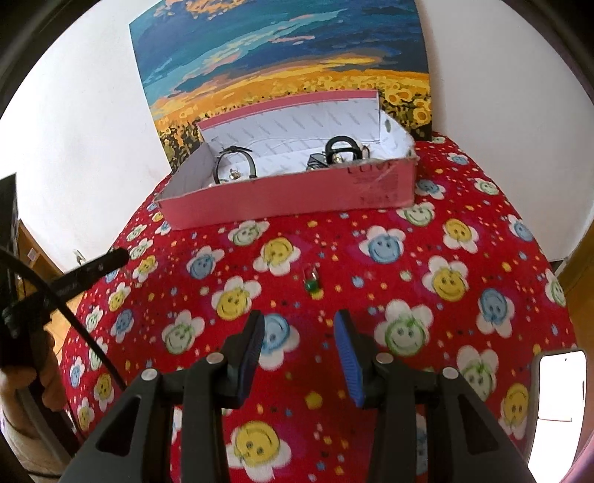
nearest pick (the spot at (459, 94), the spot at (292, 175)) ... the spot at (292, 175)
relative depth the spot at (263, 68) wrt the spot at (267, 412) ... 5.9 in
the spot at (119, 169) depth from viewpoint ... 18.1 in
the spot at (231, 444) observed depth ... 3.8 in
